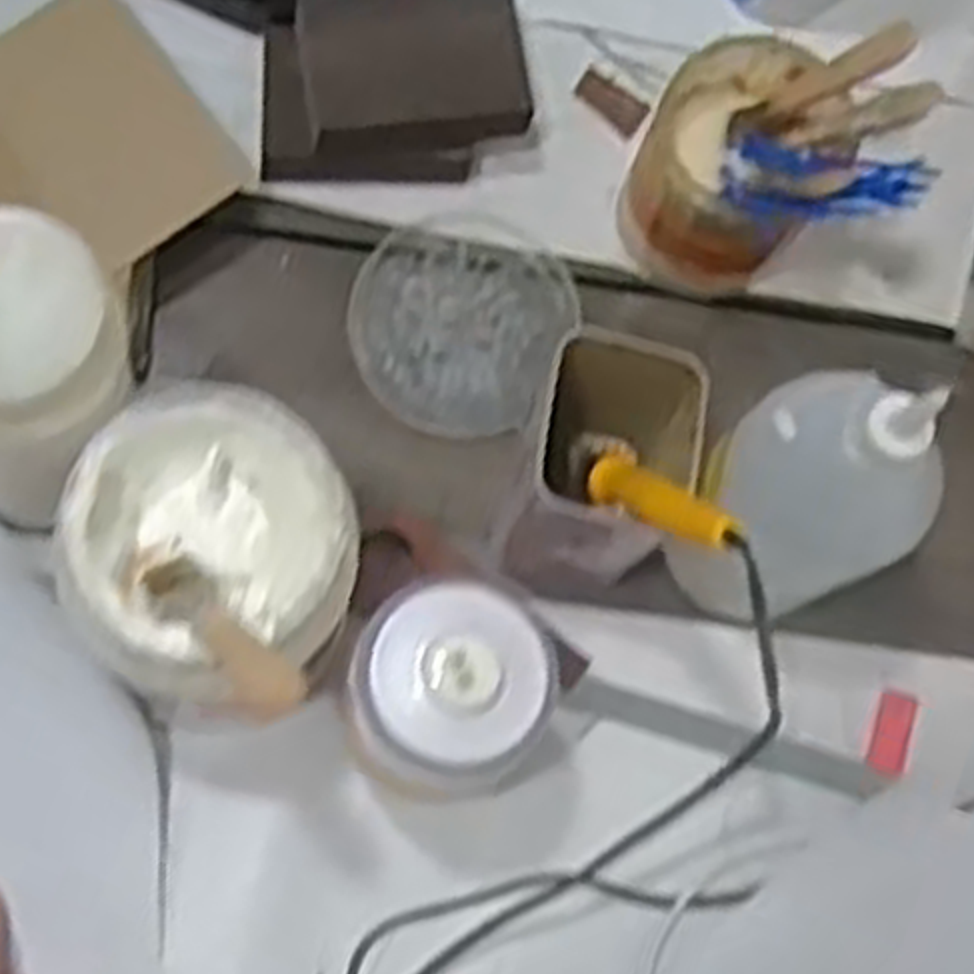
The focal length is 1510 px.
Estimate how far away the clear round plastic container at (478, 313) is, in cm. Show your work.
Endpoints: (345, 319), (581, 319)
Real span: about 11.1 cm
Span in pixels = 581 - 345 = 236 px
Distance = focal length * real span / span in pixels = 1510 * 11.1 / 236 = 71.0 cm
